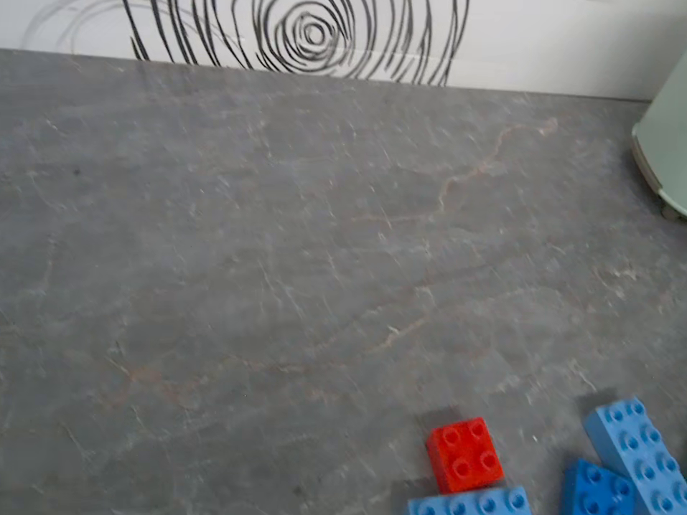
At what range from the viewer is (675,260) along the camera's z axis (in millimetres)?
371

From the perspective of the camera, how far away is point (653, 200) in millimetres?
412

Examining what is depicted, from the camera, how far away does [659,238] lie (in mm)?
385

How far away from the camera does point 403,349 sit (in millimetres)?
305

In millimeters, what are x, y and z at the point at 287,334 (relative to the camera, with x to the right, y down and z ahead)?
(-33, 46, 306)

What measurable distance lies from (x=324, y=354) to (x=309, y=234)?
9.2 cm

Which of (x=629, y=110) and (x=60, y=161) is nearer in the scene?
(x=60, y=161)

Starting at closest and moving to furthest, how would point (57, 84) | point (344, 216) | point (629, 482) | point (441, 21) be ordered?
point (629, 482)
point (344, 216)
point (57, 84)
point (441, 21)

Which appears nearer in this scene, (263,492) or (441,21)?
(263,492)

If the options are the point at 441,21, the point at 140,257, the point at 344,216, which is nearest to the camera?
the point at 140,257

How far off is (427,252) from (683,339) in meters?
0.20

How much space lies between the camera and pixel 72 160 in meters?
0.38

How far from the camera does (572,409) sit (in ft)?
0.95

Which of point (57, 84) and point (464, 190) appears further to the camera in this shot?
point (57, 84)

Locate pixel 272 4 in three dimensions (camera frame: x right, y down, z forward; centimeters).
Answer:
(-6.3, -21.9, 46.1)

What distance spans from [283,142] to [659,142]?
33.3cm

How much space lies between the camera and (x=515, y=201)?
39.5 centimetres

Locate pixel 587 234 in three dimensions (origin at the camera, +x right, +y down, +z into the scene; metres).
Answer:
(0.203, -0.017, 0.379)

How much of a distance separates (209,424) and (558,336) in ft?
0.75

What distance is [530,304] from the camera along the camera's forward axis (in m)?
0.33

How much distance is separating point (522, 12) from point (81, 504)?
1.692ft

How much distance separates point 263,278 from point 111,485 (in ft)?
0.45

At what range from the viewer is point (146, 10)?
1.495 feet
